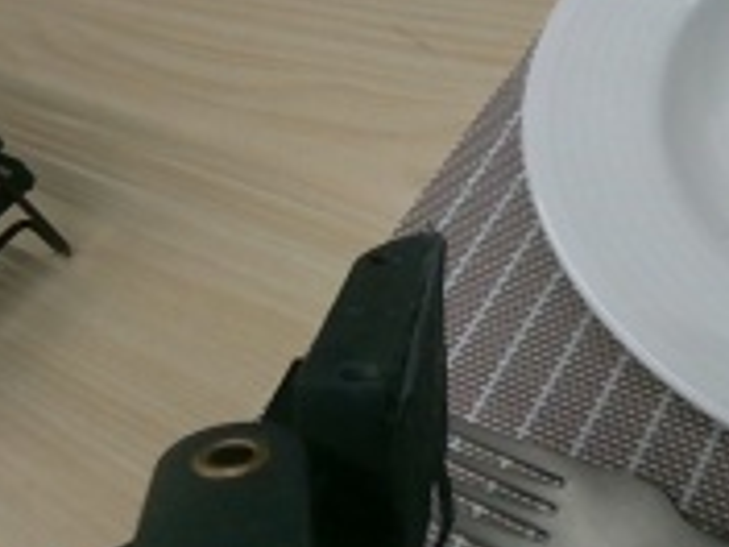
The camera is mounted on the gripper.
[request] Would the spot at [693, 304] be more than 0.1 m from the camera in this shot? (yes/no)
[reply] yes
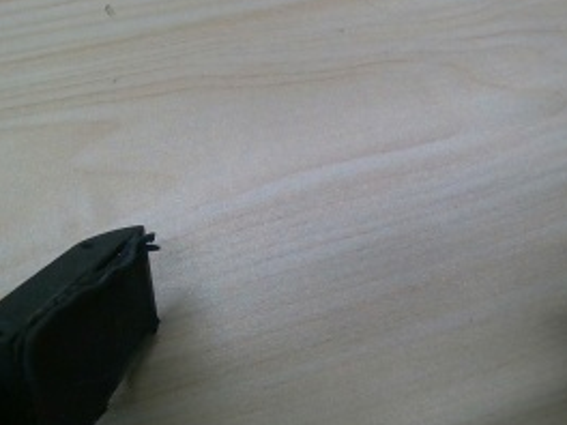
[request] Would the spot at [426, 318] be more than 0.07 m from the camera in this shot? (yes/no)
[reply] yes
